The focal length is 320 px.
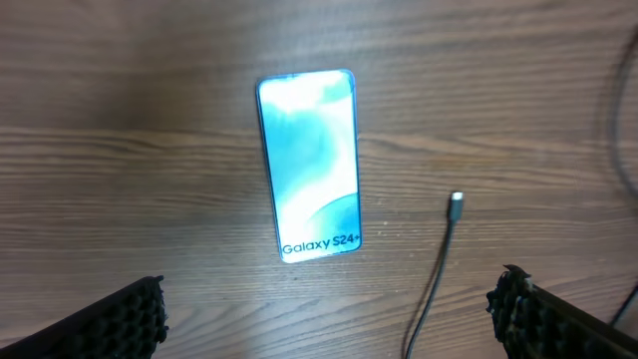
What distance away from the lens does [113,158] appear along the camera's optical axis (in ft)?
0.808

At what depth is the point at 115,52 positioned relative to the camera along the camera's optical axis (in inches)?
8.93

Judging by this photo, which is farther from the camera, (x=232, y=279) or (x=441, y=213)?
(x=441, y=213)

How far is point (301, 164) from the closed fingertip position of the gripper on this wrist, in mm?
180

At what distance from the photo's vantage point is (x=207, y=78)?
244mm

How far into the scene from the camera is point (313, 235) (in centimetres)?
29.0

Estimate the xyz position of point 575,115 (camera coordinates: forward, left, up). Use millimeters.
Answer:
(320, -256, 65)

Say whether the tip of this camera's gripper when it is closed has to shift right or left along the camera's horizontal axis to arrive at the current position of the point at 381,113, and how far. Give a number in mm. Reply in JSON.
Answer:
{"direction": "right", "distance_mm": 54}

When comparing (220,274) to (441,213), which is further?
(441,213)

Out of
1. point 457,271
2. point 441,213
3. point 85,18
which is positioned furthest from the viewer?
point 457,271

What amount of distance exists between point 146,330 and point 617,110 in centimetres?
44.2

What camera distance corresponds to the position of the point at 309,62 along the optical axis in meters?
0.255

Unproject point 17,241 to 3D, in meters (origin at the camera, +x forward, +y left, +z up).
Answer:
(0.250, 0.235, -0.048)

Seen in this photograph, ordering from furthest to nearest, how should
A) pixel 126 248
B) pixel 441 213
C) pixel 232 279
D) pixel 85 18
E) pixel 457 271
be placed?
pixel 457 271, pixel 441 213, pixel 232 279, pixel 126 248, pixel 85 18

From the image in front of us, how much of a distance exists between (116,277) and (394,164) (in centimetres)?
26.1

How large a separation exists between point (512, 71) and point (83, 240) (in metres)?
0.397

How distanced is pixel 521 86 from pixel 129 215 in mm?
364

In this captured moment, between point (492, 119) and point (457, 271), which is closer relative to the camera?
point (492, 119)

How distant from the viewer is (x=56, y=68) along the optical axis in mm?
223

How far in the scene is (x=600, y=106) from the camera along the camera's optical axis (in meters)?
0.323

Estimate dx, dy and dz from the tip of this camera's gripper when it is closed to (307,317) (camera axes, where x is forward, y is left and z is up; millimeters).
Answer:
(230, 11, -104)

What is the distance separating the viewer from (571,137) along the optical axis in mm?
327

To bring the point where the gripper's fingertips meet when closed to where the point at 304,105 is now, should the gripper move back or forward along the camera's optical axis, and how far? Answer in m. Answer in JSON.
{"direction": "forward", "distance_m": 0.159}

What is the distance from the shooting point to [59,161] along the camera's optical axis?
240 millimetres

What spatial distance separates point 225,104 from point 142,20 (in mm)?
78

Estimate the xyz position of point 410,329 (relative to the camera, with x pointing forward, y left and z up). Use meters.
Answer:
(0.357, -0.100, -0.165)

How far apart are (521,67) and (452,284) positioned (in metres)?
0.228
